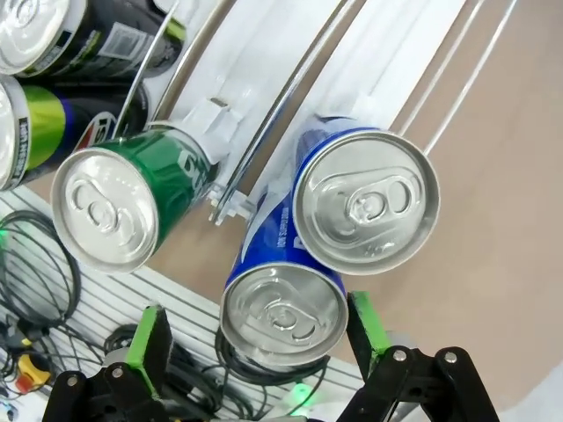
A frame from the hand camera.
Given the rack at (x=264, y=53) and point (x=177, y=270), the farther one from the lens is point (x=177, y=270).
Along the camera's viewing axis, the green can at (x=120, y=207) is 10.7 cm out.
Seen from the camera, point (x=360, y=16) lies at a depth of 19.4 cm.
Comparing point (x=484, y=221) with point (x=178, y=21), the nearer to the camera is point (x=178, y=21).
